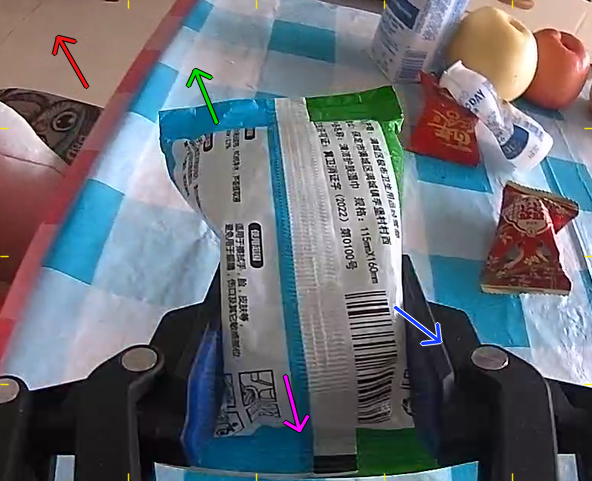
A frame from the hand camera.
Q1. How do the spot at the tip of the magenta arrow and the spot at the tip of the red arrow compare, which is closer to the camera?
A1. The spot at the tip of the magenta arrow.

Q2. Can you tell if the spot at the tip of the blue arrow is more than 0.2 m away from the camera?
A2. No.

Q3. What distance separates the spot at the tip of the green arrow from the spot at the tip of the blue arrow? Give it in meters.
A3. Approximately 0.281 m.

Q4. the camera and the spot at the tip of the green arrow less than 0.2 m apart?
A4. No.

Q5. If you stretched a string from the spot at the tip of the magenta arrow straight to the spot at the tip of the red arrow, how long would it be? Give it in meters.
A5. Approximately 1.248 m.

